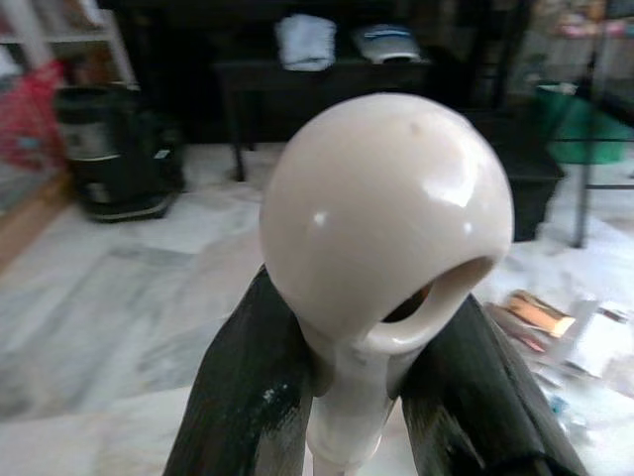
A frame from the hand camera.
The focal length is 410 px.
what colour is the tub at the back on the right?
green

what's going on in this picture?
a black gripper is holding a glossy cream handle with a rounded, holed end, above a pale marble-look floor with some furniture and clutter in the background.

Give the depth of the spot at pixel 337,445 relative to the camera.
4.0 inches

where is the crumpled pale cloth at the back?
it's on top of the dark table.

